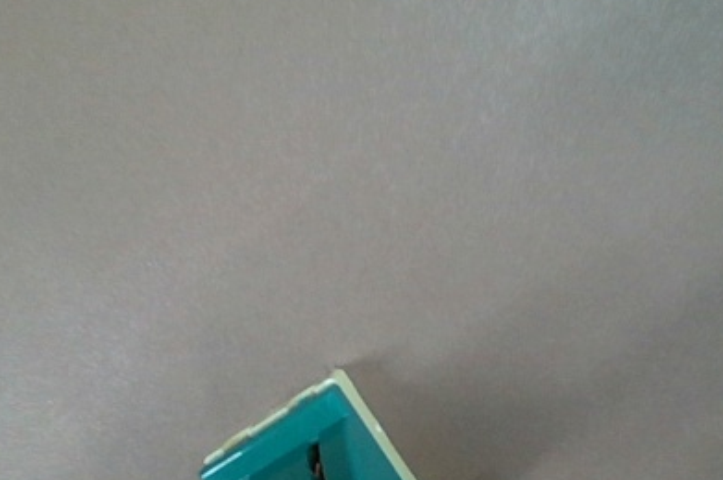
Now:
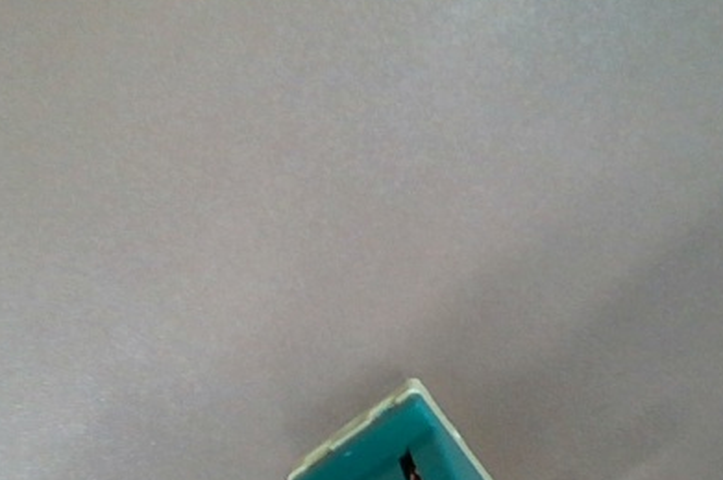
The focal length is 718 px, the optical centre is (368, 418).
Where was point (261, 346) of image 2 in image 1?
[190, 327]
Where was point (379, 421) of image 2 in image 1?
[297, 410]
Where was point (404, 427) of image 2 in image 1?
[318, 416]
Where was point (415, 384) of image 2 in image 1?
[337, 375]
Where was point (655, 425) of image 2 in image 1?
[579, 433]
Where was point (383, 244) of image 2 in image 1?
[314, 233]
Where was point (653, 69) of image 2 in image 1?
[590, 74]
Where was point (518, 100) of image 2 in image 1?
[454, 97]
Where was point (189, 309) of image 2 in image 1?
[121, 286]
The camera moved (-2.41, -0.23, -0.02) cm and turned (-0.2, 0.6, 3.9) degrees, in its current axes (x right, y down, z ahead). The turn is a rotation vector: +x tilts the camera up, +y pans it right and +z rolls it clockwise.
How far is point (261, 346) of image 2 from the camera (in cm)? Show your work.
Same point in image 1: (190, 327)
Lens distortion: small
Corrected for the turn = (190, 327) rotated by (0.2, -0.6, -3.9) degrees = (176, 337)
Disparity in x = 176 - 261 = -85 px
Pixels from centre = 176 - 368 = -192 px
Depth = (focal length · move right - pixels from centre · move ahead) / disparity = (718 · (-2.41) - (-192) · (-0.02)) / (-85) = (-1730.38 - 3.84) / (-85) = -1734.22 / (-85) = 20.4 cm
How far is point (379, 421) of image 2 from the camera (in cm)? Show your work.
Same point in image 1: (297, 410)
Lens distortion: small
Corrected for the turn = (297, 410) rotated by (0.2, -0.6, -3.9) degrees = (289, 413)
Disparity in x = 289 - 379 = -90 px
Pixels from centre = 289 - 368 = -79 px
Depth = (focal length · move right - pixels from centre · move ahead) / disparity = (718 · (-2.41) - (-79) · (-0.02)) / (-90) = (-1730.38 - 1.58) / (-90) = -1731.96 / (-90) = 19.2 cm
